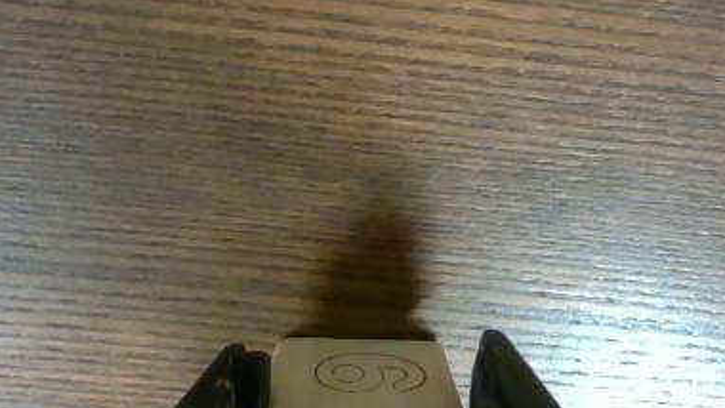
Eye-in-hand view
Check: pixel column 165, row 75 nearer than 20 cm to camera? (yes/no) yes
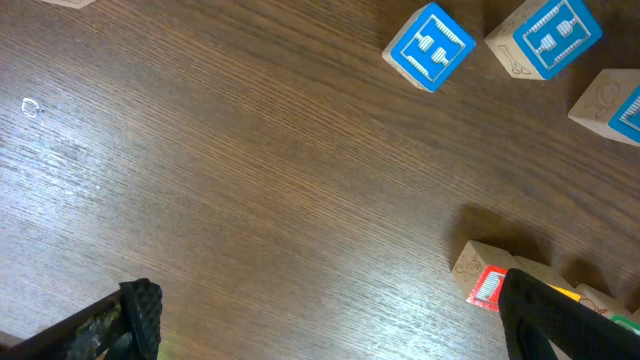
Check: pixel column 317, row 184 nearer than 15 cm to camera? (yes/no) no
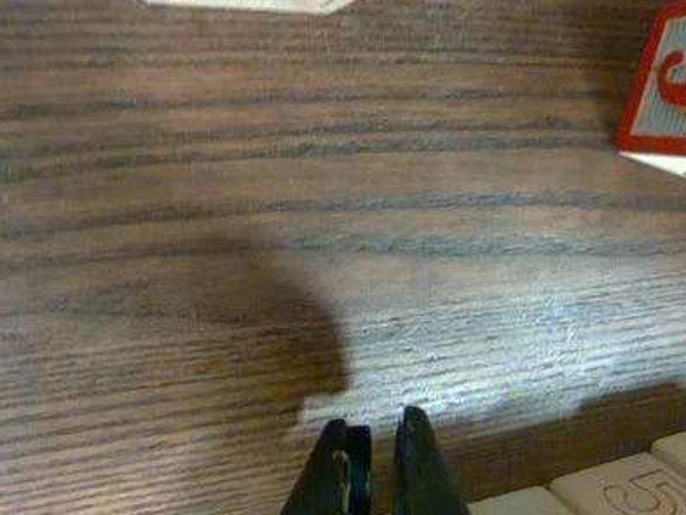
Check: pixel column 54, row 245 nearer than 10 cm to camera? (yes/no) yes
